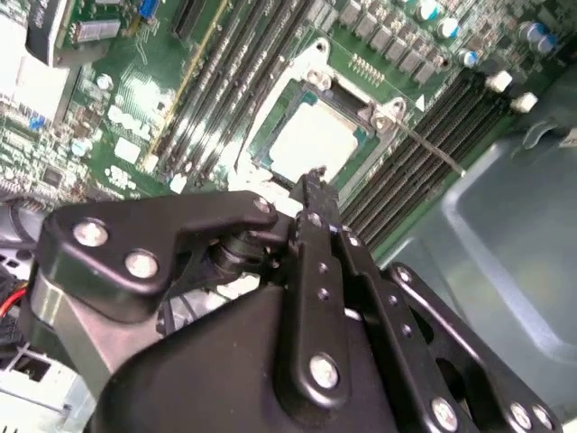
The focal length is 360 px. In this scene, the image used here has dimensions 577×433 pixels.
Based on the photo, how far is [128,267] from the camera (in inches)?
2.69

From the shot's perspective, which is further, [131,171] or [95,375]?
[131,171]

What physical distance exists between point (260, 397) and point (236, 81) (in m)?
0.176

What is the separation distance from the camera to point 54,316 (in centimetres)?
7.0

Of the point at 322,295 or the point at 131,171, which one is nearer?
the point at 322,295

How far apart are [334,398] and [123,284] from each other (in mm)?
42

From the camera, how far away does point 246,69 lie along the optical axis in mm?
197

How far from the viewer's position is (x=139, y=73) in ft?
0.659

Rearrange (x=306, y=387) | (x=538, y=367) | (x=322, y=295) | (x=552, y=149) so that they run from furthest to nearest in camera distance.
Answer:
(x=552, y=149) → (x=538, y=367) → (x=322, y=295) → (x=306, y=387)

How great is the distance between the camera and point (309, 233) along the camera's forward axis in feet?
0.383

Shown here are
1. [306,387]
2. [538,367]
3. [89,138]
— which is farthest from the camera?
[89,138]

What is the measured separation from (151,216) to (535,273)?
16.2 centimetres

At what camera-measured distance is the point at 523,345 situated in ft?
0.473

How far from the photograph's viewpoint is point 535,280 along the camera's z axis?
0.509ft

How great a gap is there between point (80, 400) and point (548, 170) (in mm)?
299

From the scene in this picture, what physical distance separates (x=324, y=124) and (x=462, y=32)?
3.42 inches

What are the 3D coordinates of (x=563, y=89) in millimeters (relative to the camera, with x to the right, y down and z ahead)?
(150, -67, 192)

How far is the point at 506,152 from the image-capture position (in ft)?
0.698

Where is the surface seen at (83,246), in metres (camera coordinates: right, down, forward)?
(-0.038, 0.006, 0.067)

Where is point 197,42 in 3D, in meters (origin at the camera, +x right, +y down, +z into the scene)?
(-0.048, -0.092, 0.192)

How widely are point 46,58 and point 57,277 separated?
11.1 centimetres

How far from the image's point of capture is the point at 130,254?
0.235 feet

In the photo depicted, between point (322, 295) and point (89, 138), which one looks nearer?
point (322, 295)
